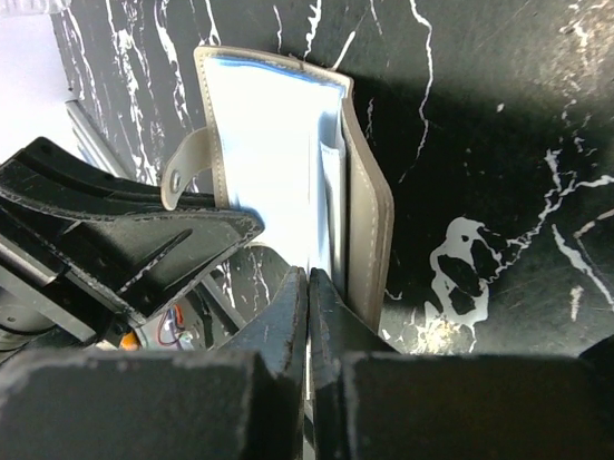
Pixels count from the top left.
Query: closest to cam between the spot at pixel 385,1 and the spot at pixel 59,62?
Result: the spot at pixel 385,1
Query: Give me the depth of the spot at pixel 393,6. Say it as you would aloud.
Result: twelve centimetres
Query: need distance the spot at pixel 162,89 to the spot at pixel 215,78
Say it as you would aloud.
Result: thirteen centimetres
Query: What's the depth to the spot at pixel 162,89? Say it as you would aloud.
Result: twenty-nine centimetres
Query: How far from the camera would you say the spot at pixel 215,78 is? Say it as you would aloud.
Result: eighteen centimetres
